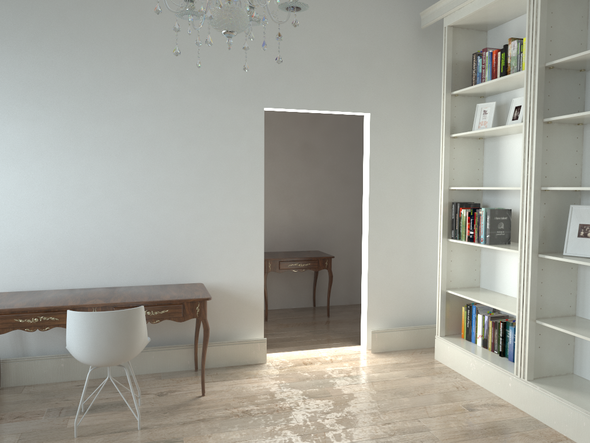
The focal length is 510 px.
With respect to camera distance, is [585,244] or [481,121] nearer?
[585,244]

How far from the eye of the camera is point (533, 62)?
3.07 m

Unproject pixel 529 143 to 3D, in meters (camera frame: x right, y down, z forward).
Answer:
(1.43, -0.48, 3.12)

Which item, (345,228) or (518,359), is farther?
(345,228)

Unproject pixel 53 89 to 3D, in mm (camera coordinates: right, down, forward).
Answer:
(-1680, -921, 3560)

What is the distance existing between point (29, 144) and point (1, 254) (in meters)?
0.78

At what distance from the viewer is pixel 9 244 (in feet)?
11.6

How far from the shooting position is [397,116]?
170 inches

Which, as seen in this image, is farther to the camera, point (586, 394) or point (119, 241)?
point (119, 241)

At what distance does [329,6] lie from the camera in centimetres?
409

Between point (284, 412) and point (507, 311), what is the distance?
160 centimetres

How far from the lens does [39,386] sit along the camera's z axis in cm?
353

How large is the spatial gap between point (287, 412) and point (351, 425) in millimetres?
416

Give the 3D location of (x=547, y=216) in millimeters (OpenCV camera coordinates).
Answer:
(1553, -34, 3148)

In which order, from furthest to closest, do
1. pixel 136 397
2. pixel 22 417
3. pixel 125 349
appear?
1. pixel 136 397
2. pixel 22 417
3. pixel 125 349

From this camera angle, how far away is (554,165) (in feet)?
10.3

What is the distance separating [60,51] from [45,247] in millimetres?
1378

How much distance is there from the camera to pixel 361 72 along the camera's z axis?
4.20 meters

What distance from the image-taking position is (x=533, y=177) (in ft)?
10.1

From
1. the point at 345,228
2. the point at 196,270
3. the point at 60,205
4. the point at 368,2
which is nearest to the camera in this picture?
the point at 60,205

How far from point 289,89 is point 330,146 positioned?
1904mm

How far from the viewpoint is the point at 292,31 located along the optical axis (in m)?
4.02

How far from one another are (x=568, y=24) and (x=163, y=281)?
3212 mm
